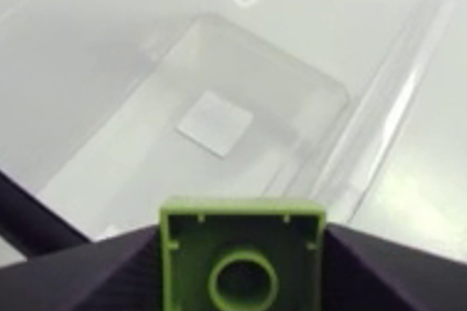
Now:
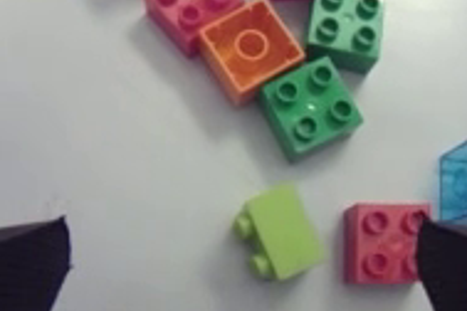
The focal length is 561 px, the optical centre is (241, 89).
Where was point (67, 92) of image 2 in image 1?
out of view
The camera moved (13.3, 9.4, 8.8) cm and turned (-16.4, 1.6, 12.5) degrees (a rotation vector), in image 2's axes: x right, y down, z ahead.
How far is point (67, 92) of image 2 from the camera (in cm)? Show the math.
Same point in image 1: out of view, so can't triangulate
Depth by eye ~ 23.7 cm
